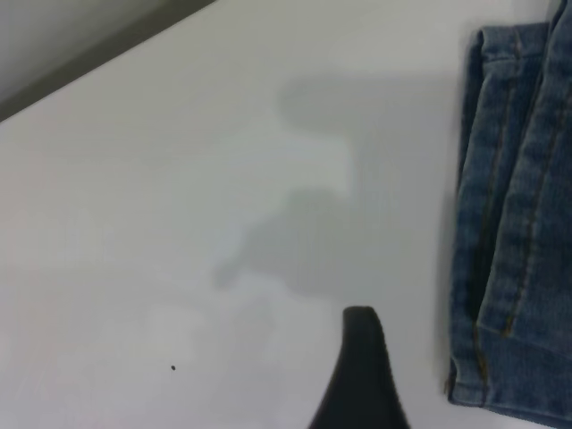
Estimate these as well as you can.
Prompt: Can you tell if point (256, 156) is more than 7 inches away from the camera?
1: No 2: Yes
Response: 2

Prompt: How far would I have to move to get from point (460, 54) to point (279, 140) in a straight line? (Unit: inches) No need to be exact.
Response: 5 inches.

Prompt: How far do you reckon point (147, 185) is from point (278, 265)?
1: 8 inches 2: 1 inch 3: 4 inches 4: 2 inches
Response: 3

Prompt: How far would I have to move to get from point (288, 75) to point (256, 156) in a straight line?
1: 5 inches 2: 2 inches
Response: 2

Prompt: Please verify whether the lens is less than 32 inches from point (460, 54).
1: No 2: Yes
Response: 2

Prompt: how far away is point (279, 140) from the camera in this shot
1: 15 inches 2: 24 inches
Response: 1

